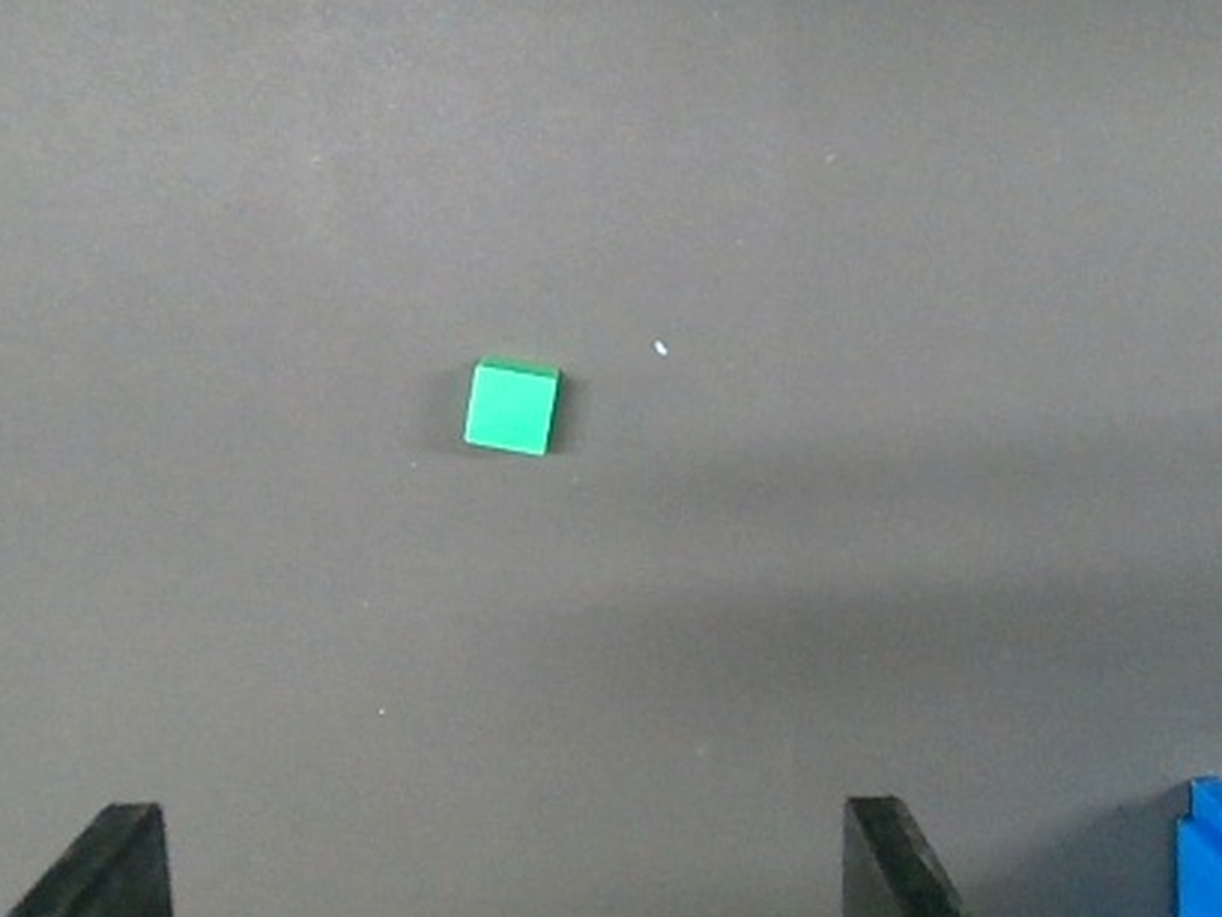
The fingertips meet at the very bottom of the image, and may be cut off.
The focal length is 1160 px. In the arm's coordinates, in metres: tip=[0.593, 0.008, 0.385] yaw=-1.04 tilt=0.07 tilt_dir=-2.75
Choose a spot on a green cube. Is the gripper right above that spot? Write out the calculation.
Green cube: at (509, 398)
Spot straight below the gripper: (569, 444)
Gap right in the picture: about -0.026 m
Gap up in the picture: about 0.025 m
Picture right, in the arm's axes = (cos(yaw), sin(yaw)) = (cos(-1.04), sin(-1.04)) = (0.506, -0.862)
Picture up, in the arm's axes = (-sin(yaw), cos(yaw)) = (0.862, 0.506)
Move = gap right * picture right + gap up * picture up = -0.026 * (0.506, -0.862) + 0.025 * (0.862, 0.506) = (0.008, 0.035) m
Target = tip + move = (0.593, 0.008) + (0.008, 0.035) = (0.601, 0.043) m
Distance to move = sqrt(0.008^2 + 0.035^2) = 0.036 m
Lined up (within 0.02 m)? 0.036 >= 0.02, so no
